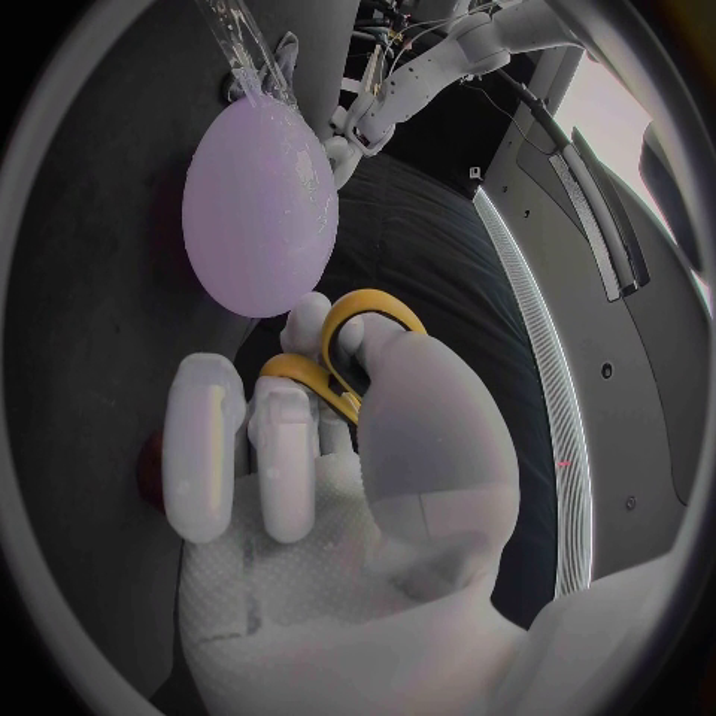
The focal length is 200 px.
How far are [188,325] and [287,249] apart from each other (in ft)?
0.548

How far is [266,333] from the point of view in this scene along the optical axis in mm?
725

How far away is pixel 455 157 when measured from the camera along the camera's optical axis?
1.837m

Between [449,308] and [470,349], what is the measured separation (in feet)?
0.744

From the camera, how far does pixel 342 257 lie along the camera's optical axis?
3.276 ft

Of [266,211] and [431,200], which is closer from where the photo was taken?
[266,211]

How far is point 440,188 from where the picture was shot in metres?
1.948

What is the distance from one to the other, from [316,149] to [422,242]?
134.5 cm

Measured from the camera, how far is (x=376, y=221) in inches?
48.34

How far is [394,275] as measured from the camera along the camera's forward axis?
1.043 metres

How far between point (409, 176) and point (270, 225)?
2.370m

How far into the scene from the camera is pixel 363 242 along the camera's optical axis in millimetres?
1094

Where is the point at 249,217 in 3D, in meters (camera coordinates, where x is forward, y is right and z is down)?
(0.119, -0.073, -0.080)

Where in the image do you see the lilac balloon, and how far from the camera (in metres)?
[261, 203], 0.117 metres

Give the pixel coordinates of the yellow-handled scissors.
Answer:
[346, 348]

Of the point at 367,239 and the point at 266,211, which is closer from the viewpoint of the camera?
the point at 266,211

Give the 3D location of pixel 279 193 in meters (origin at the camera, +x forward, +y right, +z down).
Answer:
(0.120, -0.051, -0.093)

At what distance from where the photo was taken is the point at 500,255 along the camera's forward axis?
1585 mm

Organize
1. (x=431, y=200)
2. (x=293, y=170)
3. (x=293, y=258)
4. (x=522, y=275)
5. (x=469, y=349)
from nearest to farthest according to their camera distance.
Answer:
(x=293, y=170) < (x=293, y=258) < (x=469, y=349) < (x=522, y=275) < (x=431, y=200)
